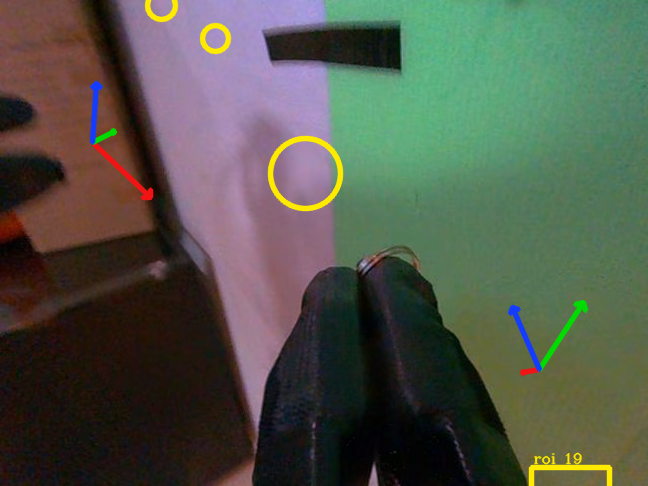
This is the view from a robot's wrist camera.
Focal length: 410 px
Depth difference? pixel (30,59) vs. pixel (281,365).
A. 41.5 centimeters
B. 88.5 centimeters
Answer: A.
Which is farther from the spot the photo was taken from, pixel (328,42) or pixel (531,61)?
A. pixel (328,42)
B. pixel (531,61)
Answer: A.
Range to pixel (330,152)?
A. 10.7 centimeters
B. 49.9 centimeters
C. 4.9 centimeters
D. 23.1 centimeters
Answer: D.
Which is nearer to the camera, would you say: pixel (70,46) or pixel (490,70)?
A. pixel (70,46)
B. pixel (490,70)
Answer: B.
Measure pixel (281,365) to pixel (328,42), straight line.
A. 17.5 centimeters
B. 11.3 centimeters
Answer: A.
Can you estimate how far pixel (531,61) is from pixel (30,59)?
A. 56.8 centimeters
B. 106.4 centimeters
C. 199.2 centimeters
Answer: A.
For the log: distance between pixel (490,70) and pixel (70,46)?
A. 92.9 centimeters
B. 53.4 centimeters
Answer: B.
